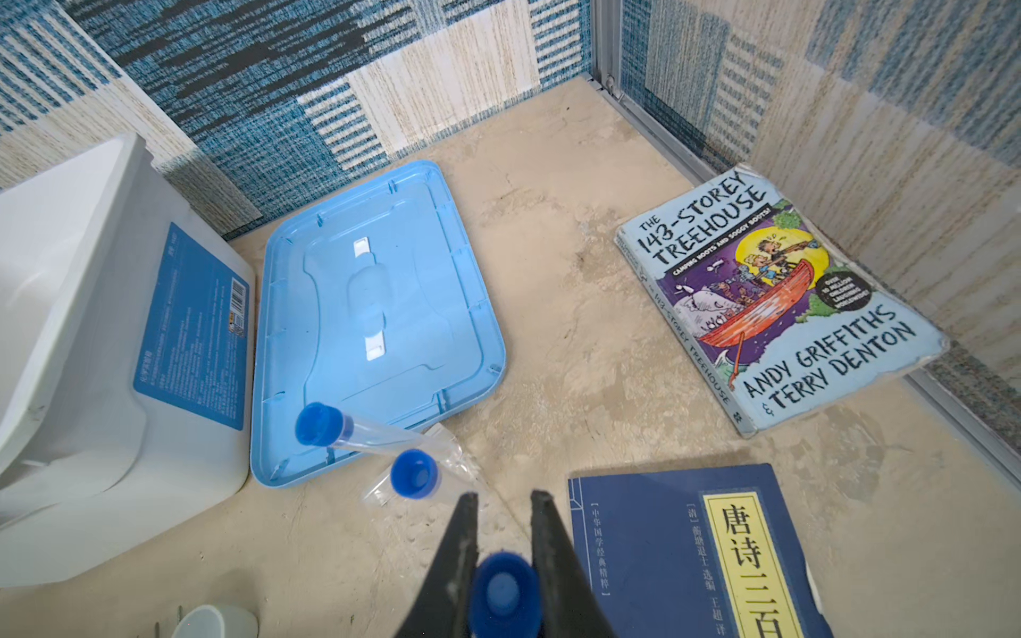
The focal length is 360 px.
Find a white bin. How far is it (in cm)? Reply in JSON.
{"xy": [125, 384], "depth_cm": 24.7}
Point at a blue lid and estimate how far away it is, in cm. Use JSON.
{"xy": [381, 342], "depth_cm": 36.0}
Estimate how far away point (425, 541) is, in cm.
26.8
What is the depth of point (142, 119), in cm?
43.0
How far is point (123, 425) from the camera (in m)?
0.23
